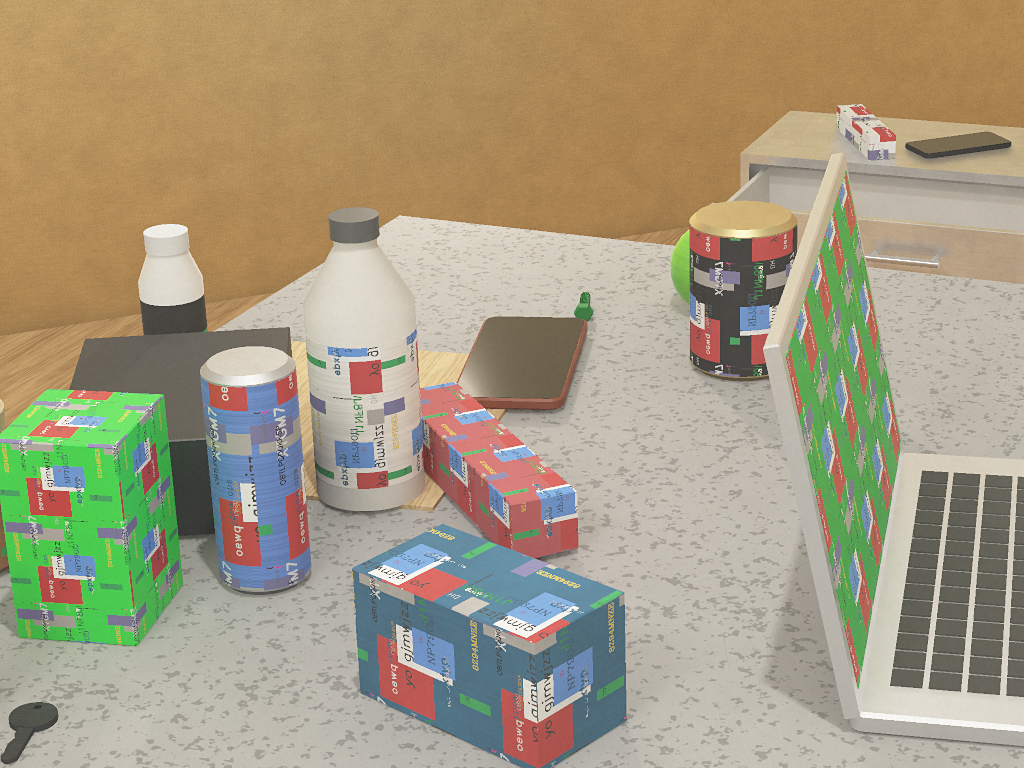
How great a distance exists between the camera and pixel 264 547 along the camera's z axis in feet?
4.016

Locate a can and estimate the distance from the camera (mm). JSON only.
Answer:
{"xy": [737, 284], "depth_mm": 1481}

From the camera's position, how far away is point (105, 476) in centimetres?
115.1

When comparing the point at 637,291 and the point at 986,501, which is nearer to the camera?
the point at 986,501

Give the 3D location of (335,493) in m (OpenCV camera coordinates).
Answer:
(-0.108, 0.067, 1.333)

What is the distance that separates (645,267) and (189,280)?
41.4 centimetres

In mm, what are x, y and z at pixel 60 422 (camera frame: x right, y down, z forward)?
(-243, 21, 1176)

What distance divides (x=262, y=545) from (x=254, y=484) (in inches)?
1.49

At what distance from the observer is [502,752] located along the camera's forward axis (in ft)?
3.498

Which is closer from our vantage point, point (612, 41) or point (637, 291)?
point (637, 291)

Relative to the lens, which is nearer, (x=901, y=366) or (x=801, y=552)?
(x=801, y=552)

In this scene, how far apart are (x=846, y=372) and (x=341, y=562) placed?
0.315 metres

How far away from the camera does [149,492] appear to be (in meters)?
1.195

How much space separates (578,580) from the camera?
1.082 m

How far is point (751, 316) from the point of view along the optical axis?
148.9 centimetres

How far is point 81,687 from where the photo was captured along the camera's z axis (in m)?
1.149

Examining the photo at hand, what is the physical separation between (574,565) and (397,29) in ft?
10.769

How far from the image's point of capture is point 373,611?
3.619 ft

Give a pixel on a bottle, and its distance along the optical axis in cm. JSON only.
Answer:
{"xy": [363, 372], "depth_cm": 129.7}
